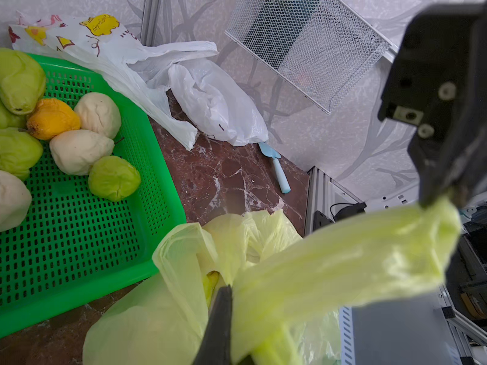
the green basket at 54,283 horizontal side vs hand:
Left.
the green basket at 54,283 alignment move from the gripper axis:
Left: 23.5 centimetres, then down: 14.5 centimetres.
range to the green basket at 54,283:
26.7 centimetres.
